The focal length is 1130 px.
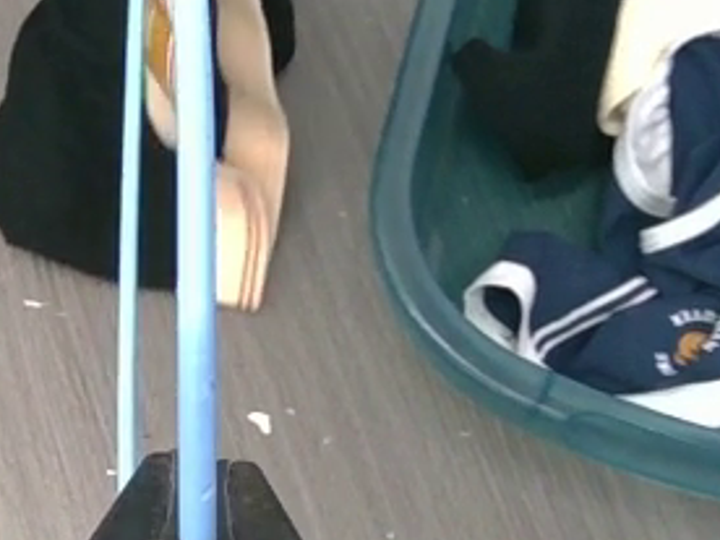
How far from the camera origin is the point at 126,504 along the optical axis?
0.396 ft

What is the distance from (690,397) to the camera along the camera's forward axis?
42.6 centimetres

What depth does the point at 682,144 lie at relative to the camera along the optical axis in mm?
473

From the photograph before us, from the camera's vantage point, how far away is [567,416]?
381mm

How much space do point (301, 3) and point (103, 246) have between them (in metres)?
0.152

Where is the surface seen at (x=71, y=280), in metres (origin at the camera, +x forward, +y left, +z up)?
(0.464, 0.121, -0.004)

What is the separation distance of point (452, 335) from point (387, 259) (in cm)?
3.5

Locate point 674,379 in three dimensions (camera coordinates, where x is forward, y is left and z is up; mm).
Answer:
(429, -113, -41)

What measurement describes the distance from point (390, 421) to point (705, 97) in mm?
179

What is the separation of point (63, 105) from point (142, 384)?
0.118m

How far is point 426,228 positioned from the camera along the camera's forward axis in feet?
1.559

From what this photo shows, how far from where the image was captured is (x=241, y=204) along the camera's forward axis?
18.22 inches

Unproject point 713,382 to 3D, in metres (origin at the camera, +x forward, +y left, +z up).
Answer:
(0.424, -0.126, -0.041)

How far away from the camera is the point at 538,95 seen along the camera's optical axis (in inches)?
17.33

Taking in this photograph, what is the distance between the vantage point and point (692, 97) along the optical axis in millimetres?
470

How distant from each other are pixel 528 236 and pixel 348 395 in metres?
0.096

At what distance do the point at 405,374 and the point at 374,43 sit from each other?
0.155 metres

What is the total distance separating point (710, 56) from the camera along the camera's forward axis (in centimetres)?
47.0
